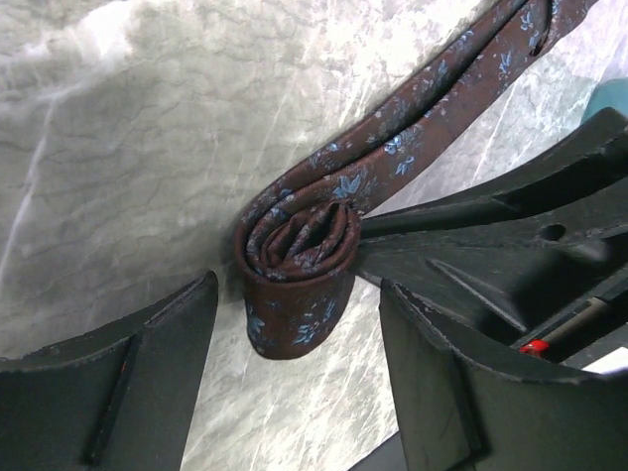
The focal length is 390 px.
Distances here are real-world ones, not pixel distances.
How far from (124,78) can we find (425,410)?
4.71 inches

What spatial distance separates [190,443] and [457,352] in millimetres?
143

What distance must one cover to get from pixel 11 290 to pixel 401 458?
37.1 cm

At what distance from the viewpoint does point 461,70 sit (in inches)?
8.72

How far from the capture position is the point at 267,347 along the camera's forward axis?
5.61 inches

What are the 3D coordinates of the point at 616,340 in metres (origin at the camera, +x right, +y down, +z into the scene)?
(0.114, 0.040, 0.145)

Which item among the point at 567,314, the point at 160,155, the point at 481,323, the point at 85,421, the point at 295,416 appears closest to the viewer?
the point at 85,421

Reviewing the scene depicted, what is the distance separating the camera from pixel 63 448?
6.3cm

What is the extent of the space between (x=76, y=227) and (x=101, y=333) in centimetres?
4.1

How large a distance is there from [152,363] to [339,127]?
128mm

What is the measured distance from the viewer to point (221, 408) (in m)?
0.179

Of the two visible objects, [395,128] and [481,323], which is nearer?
[481,323]

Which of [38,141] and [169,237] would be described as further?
[169,237]

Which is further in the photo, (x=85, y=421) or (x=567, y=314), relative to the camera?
(x=567, y=314)

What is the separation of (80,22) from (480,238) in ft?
0.472

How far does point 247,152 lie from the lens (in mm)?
147

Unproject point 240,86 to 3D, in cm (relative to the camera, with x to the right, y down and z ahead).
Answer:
(-2.6, -5.3, 13.7)

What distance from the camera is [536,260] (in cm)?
14.7

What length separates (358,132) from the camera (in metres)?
0.178

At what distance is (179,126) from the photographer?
126 millimetres

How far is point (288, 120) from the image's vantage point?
0.156 m

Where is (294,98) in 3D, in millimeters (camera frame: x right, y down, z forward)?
(-8, -55, 155)

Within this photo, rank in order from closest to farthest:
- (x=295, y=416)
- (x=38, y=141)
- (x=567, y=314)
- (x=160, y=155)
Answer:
(x=38, y=141) → (x=160, y=155) → (x=567, y=314) → (x=295, y=416)
